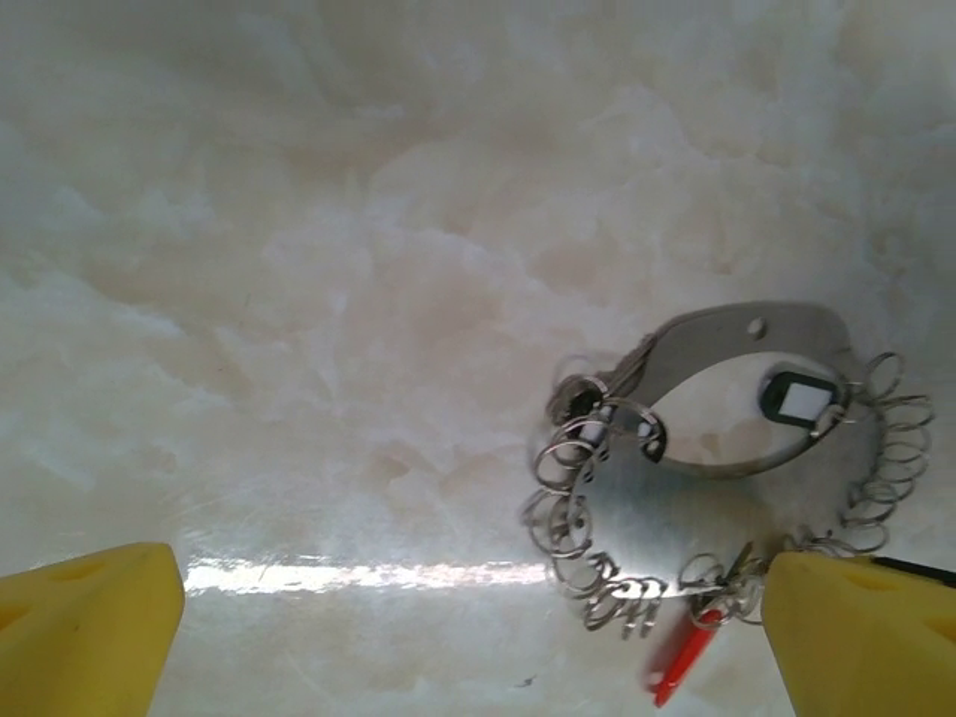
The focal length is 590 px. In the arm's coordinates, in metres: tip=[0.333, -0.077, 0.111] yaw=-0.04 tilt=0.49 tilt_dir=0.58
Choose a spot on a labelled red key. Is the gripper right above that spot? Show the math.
Labelled red key: at (698, 638)
Spot straight below the gripper: (346, 422)
Gap right in the picture ≈ 0.150 m
Gap up in the picture ≈ -0.112 m
Picture right, in the arm's axes = (cos(yaw), sin(yaw)) = (cos(-0.04), sin(-0.04)) = (0.999, -0.040)
Picture up, in the arm's axes = (-sin(yaw), cos(yaw)) = (0.040, 0.999)
Move = gap right × picture right + gap up × picture up = 0.150 × (0.999, -0.040) + (-0.112) × (0.040, 0.999) = (0.145, -0.118) m
Target = tip + move = (0.333, -0.077) + (0.145, -0.118) = (0.478, -0.195) m
Length of the move = √(0.145² + (-0.118)²) = 0.187 m
Lined up (within 0.02 m)? 0.187 ≥ 0.02, so no
